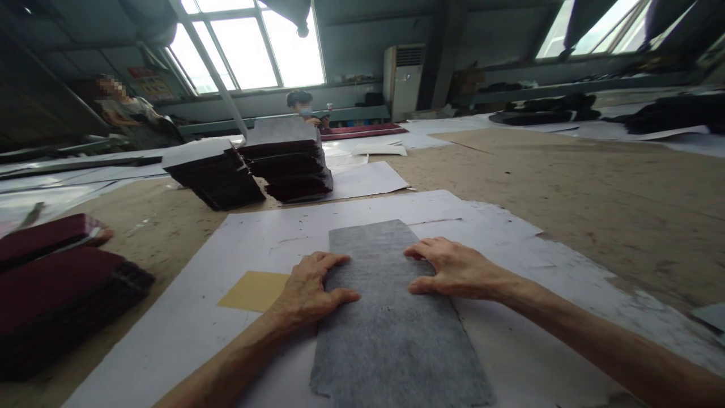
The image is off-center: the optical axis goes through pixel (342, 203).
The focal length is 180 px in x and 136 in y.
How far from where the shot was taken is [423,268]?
26.5 cm

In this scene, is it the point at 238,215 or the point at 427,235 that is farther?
the point at 238,215

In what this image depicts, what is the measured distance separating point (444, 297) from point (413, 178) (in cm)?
43.9

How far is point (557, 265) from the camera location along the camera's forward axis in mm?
261

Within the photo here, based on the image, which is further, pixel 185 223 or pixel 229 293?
pixel 185 223

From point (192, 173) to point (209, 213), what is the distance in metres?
0.162

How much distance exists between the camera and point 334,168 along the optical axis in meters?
0.718

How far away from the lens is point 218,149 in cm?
42.4

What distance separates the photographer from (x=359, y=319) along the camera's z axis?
0.216m

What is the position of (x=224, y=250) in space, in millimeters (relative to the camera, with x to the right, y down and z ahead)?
(-235, 123, 361)

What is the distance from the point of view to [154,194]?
0.644 metres

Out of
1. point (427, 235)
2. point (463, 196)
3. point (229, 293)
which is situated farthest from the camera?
point (463, 196)

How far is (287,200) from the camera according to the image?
1.721 feet

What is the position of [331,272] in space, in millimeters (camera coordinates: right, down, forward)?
(-18, 140, 279)

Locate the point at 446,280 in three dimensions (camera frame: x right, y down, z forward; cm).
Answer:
(11.3, 11.0, 19.7)

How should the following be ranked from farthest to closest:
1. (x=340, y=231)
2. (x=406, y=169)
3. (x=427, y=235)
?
1. (x=406, y=169)
2. (x=340, y=231)
3. (x=427, y=235)

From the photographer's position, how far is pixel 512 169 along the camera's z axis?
552 millimetres

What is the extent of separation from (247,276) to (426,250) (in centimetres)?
28.8

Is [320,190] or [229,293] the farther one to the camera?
[320,190]

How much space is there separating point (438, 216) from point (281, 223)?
35.5cm

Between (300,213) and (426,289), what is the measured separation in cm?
34.4

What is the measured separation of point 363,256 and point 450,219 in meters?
0.215

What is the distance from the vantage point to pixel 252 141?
0.434 meters
